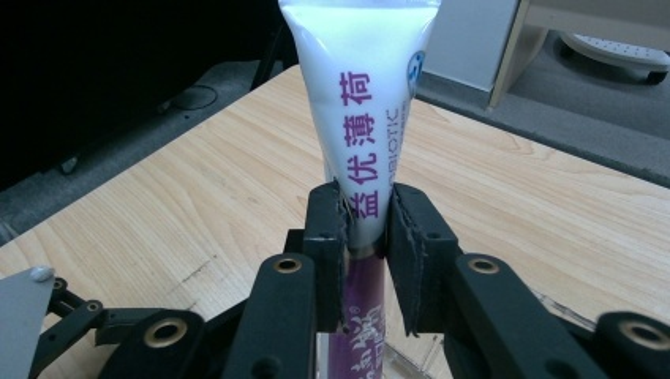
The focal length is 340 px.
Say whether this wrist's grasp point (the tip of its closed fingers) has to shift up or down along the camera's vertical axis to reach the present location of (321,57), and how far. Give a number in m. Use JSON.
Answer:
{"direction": "up", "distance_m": 0.039}

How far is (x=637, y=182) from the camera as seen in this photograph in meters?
0.279

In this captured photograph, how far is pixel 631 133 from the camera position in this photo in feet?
3.904

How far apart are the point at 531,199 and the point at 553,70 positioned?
1.555m

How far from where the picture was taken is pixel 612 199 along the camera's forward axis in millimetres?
269

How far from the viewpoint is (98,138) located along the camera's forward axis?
130.6 cm

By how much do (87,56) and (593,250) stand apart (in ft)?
4.735

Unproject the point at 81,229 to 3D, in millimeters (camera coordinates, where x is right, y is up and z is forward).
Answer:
(-210, -33, 283)

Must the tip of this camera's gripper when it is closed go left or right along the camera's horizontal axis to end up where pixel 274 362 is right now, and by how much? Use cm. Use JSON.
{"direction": "left", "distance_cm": 1.7}

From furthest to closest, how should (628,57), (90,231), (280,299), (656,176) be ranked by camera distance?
(628,57) → (656,176) → (90,231) → (280,299)

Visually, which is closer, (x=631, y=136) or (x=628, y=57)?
(x=631, y=136)

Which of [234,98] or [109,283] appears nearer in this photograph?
[109,283]

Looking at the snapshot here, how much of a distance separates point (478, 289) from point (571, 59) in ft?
6.287

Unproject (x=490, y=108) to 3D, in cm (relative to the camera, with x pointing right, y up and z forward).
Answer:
(61.6, 32.3, 133.9)

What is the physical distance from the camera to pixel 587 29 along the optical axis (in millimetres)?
1012

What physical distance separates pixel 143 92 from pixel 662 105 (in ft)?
6.565

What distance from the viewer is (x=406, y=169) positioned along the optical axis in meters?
0.307

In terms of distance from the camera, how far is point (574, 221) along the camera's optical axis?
25.7 centimetres

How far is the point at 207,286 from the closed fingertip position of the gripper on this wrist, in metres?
0.172

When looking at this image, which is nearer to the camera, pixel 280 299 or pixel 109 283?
pixel 280 299

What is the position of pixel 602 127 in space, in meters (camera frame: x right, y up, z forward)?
(0.970, 0.229, 1.225)

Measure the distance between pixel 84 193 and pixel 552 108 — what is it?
176.1cm

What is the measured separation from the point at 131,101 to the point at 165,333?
60.70 inches

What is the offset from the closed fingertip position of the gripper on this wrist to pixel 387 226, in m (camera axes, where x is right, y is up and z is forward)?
(0.006, -0.002, -0.016)

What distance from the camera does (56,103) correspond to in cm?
113.7

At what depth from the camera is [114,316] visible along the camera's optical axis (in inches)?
7.51

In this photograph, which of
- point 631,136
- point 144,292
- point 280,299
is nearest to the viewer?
point 280,299
